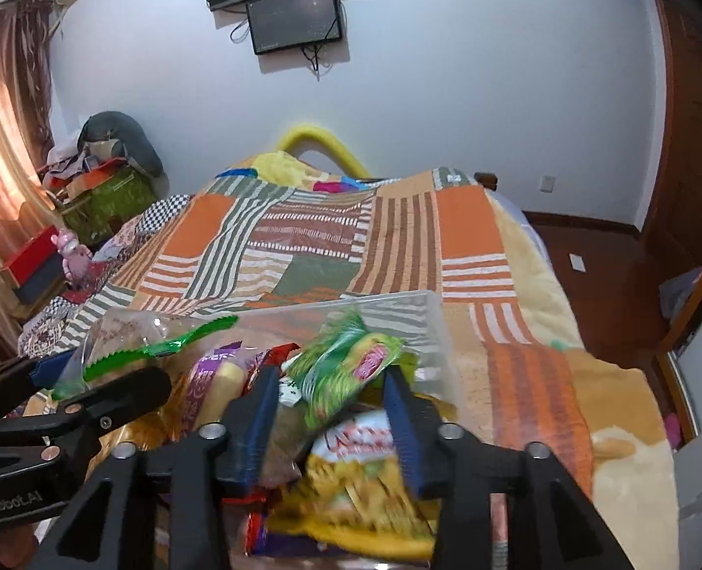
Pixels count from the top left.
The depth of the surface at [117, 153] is 114 cm.
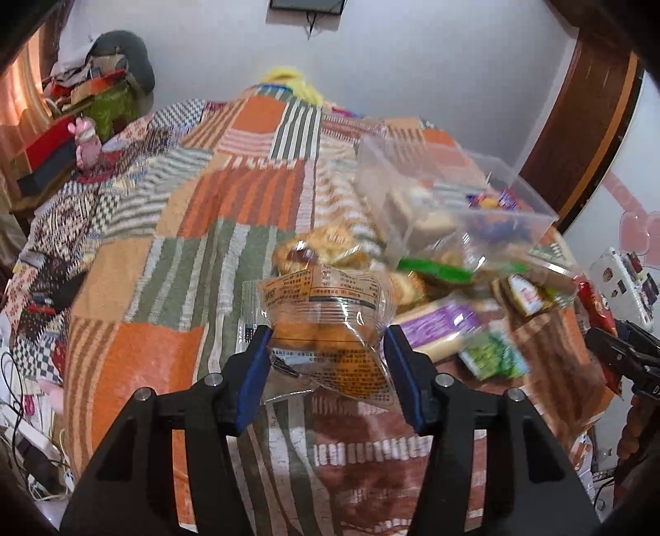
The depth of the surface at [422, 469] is 13 cm.
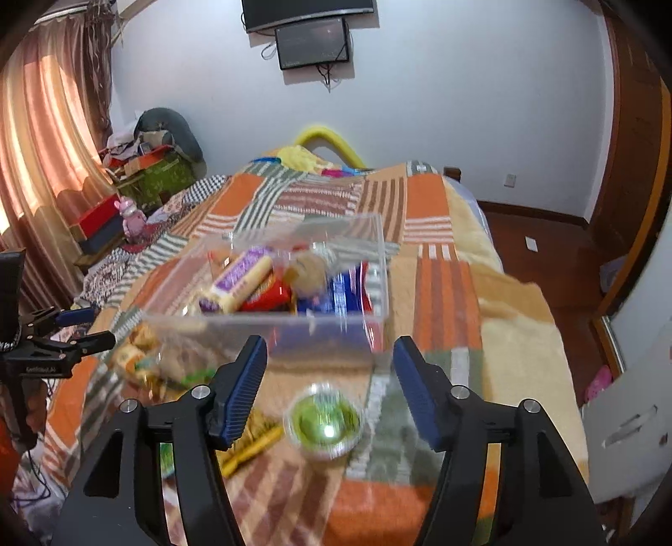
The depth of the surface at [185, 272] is 30 cm.
